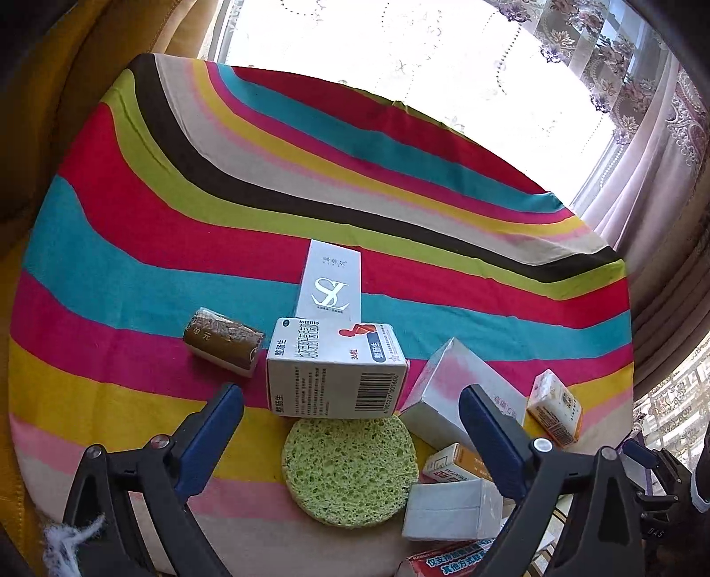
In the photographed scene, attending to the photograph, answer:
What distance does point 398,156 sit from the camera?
0.452 metres

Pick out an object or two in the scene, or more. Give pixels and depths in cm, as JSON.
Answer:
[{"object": "brown-wrapped roll", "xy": [223, 347], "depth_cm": 14.0}, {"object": "round green sponge", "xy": [349, 472], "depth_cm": 12.6}, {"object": "white medicine box", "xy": [336, 369], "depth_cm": 12.2}]

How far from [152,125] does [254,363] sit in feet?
0.802

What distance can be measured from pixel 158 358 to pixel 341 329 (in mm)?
119

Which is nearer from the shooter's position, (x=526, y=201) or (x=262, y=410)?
(x=262, y=410)

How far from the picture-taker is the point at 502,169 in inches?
19.95

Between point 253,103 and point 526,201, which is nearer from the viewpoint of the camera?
point 253,103

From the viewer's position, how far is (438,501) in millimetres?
108

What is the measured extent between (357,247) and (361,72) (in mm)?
418

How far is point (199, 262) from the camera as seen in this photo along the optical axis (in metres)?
0.200

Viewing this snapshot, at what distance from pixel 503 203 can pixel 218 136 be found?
0.586 m

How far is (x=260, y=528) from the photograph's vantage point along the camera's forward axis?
102 mm

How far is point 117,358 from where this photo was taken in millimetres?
127

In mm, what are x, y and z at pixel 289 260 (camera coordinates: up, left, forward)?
(42, 54, 238)

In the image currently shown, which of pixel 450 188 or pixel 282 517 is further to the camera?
pixel 450 188

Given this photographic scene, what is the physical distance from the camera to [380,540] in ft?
0.375

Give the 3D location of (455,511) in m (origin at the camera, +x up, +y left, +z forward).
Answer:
(-0.098, -0.051, 0.097)

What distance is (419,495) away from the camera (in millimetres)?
119
